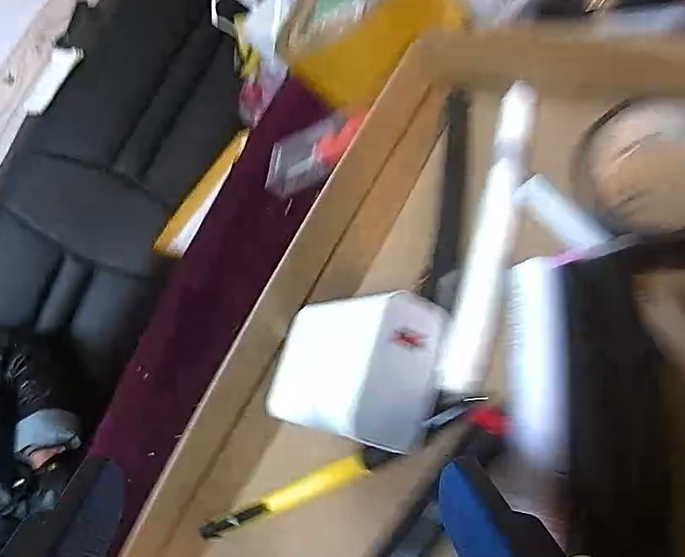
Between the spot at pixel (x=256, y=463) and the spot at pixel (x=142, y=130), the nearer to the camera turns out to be the spot at pixel (x=256, y=463).
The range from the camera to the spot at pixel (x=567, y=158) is 172 millimeters.
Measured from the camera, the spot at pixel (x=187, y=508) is 199 millimeters away.
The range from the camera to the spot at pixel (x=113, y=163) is 1003 millimeters.
